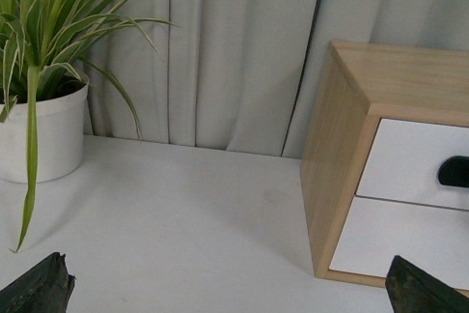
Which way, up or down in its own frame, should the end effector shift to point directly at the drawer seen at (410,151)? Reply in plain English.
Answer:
For pointing at the drawer seen at (410,151), the required vertical shift in the gripper's frame is down.
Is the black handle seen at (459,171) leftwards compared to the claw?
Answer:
no
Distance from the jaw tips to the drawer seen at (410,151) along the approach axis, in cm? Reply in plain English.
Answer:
Counting only the direction the gripper points, the drawer seen at (410,151) is ahead of the jaw tips by 23.3 cm.
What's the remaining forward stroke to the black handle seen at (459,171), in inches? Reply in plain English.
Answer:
The approach depth from the fingertips to the black handle seen at (459,171) is about 8.7 in.
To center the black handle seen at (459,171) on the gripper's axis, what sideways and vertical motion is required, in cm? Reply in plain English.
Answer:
The alignment correction needed for the black handle seen at (459,171) in the end effector's frame is 22.9 cm right and 8.2 cm down.
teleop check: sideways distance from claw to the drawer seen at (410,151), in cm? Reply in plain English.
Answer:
In the left-right direction, the drawer seen at (410,151) is displaced from the claw by 18.7 cm right.
